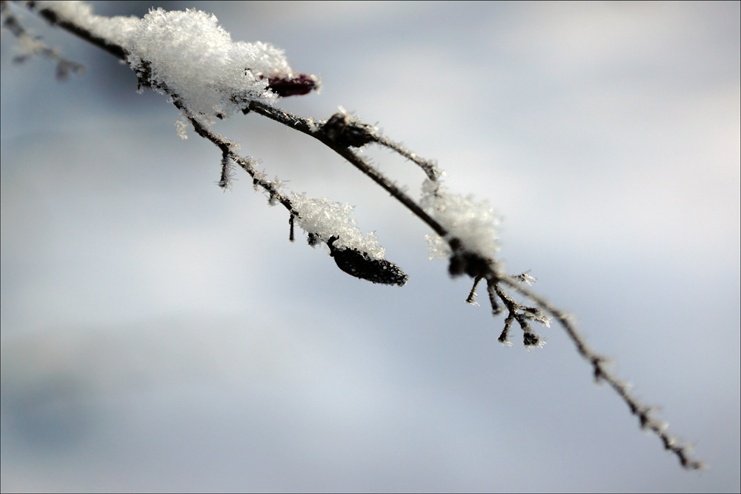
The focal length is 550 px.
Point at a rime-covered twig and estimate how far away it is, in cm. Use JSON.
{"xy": [611, 379], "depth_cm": 6.6}
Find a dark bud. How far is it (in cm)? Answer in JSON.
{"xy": [366, 266], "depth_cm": 8.3}
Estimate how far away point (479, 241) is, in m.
0.067
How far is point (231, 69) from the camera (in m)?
0.080
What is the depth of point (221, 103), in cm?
8.0
